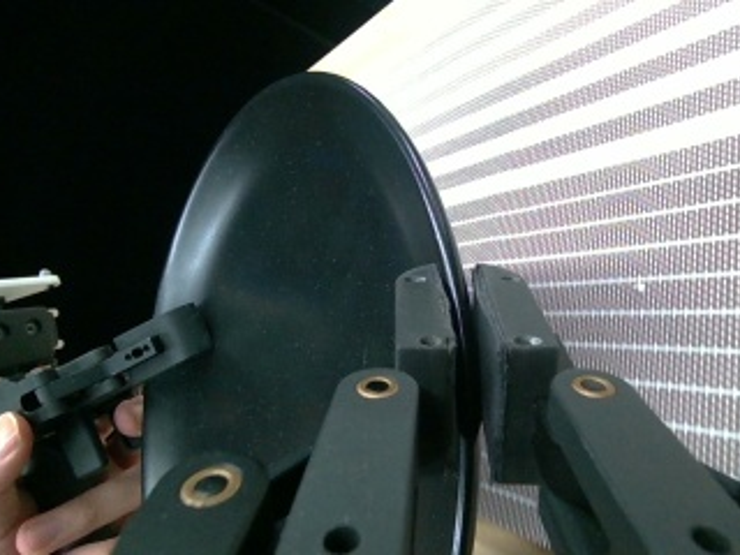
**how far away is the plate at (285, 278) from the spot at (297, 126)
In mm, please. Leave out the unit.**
58

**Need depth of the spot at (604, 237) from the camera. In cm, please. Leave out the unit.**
19.7

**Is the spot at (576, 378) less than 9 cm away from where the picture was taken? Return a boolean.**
true

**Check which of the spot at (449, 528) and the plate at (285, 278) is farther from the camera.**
plate at (285, 278)

